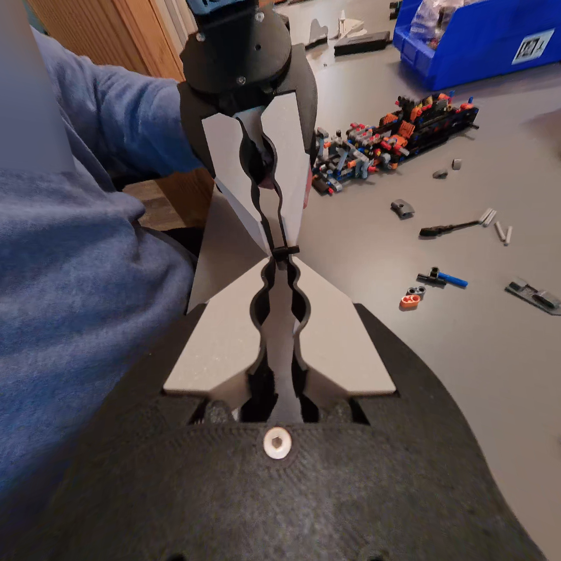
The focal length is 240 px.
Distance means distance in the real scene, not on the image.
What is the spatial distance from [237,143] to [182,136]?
170 millimetres

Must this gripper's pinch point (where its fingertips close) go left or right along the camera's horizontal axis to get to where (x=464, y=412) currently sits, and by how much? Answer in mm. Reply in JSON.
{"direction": "right", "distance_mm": 129}

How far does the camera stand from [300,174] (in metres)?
0.150

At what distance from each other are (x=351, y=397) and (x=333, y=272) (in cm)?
19.7

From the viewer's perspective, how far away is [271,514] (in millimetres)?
40

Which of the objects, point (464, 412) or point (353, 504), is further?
point (464, 412)

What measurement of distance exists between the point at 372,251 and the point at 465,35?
0.386 m

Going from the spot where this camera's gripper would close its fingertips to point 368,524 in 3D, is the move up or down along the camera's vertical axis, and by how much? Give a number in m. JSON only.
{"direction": "down", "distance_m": 0.056}

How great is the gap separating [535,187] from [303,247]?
262mm

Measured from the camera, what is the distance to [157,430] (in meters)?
0.055

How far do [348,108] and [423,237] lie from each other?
1.123 ft

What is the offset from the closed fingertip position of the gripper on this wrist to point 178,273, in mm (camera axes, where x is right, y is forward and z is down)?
(-118, 119, 7)

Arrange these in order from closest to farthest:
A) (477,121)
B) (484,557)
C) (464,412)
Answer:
(484,557) → (464,412) → (477,121)

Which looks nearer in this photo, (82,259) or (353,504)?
(353,504)

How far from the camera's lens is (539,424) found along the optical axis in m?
0.154

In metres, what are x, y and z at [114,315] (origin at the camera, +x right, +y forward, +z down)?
(-0.139, 0.196, 0.029)

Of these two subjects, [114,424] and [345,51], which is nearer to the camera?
[114,424]

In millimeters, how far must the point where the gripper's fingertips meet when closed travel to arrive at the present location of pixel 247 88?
113

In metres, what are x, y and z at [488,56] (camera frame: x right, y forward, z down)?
(0.329, 0.373, -0.355)

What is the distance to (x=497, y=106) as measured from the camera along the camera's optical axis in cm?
35.4

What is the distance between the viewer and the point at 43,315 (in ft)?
0.508

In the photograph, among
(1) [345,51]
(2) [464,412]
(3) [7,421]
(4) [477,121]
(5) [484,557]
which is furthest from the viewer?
(1) [345,51]

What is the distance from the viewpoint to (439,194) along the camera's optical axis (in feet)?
0.924

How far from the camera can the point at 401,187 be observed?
301 millimetres

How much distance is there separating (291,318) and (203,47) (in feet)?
0.702

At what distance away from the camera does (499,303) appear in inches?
7.88

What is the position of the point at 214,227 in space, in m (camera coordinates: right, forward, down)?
(-0.093, 0.334, -0.076)
